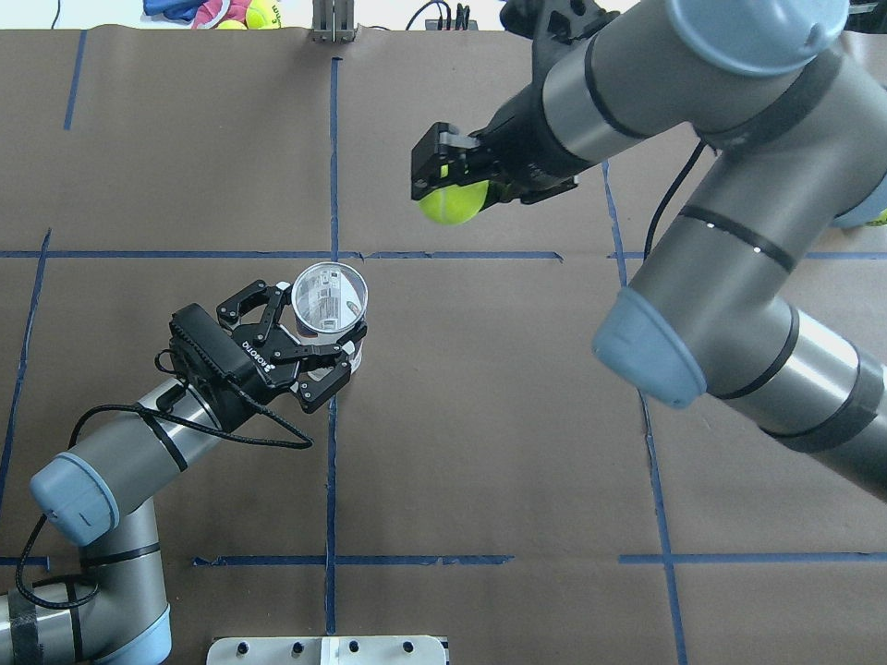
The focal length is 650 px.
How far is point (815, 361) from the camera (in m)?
0.39
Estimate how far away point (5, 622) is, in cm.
55.9
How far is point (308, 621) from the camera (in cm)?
73.2
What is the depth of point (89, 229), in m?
0.90
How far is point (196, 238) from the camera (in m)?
0.90
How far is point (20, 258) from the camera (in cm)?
89.3
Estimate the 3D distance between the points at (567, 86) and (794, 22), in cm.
12.9
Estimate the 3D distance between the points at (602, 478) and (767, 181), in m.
0.50
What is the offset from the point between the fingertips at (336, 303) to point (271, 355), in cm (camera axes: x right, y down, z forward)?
-6.2, 5.2, -5.0
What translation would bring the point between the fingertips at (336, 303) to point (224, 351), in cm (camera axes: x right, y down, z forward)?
-8.8, 4.5, -14.6
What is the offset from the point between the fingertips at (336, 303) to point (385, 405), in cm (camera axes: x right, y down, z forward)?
6.0, 12.4, 15.1
